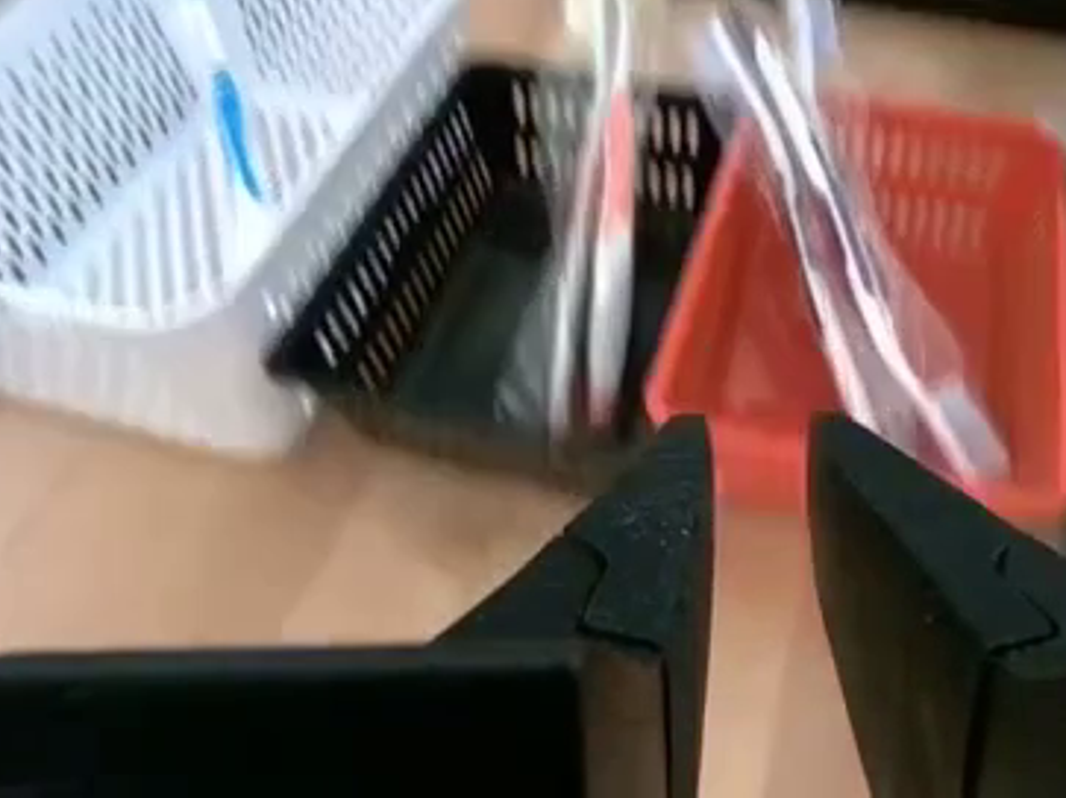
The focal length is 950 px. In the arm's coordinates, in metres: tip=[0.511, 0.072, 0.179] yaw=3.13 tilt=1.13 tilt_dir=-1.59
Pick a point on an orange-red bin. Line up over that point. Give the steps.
Orange-red bin: at (1005, 277)
Where the gripper would land: below the image
Gap right in the image ≈ 0.114 m
Gap up in the image ≈ 0.180 m
Image right, in the arm's axes = (cos(yaw), sin(yaw)) = (cos(3.13), sin(3.13)) = (-1.000, 0.012)
Image up, in the arm's axes = (-sin(yaw), cos(yaw)) = (-0.012, -1.000)
Move = gap right × image right + gap up × image up = 0.114 × (-1.000, 0.012) + 0.180 × (-0.012, -1.000) = (-0.116, -0.179) m
New position = tip + move = (0.511, 0.072) + (-0.116, -0.179) = (0.395, -0.107) m
Distance to move = √((-0.116)² + (-0.179)²) = 0.213 m
Already lined up (within 0.02 m)? 0.213 ≥ 0.02, so no
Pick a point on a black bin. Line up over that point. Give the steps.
Black bin: at (456, 271)
Where the gripper would land: below the image
Gap right in the image ≈ -0.087 m
Gap up in the image ≈ 0.187 m
Image right, in the arm's axes = (cos(yaw), sin(yaw)) = (cos(3.13), sin(3.13)) = (-1.000, 0.012)
Image up, in the arm's axes = (-sin(yaw), cos(yaw)) = (-0.012, -1.000)
Move = gap right × image right + gap up × image up = -0.087 × (-1.000, 0.012) + 0.187 × (-0.012, -1.000) = (0.085, -0.188) m
New position = tip + move = (0.511, 0.072) + (0.085, -0.188) = (0.596, -0.116) m
Distance to move = √(0.085² + (-0.188)²) = 0.206 m
Already lined up (within 0.02 m)? 0.206 ≥ 0.02, so no
